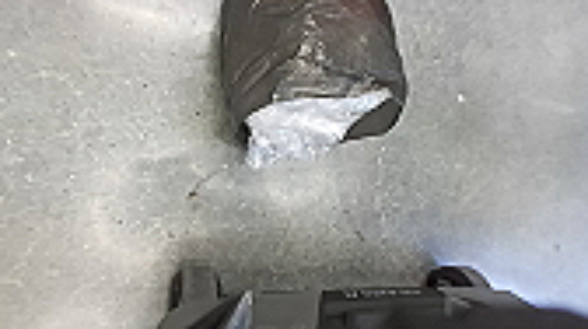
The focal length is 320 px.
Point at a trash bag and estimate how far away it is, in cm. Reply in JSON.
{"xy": [316, 82], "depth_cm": 40.2}
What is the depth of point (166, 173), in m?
0.570
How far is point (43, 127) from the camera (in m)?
0.506
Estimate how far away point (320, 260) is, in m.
0.678
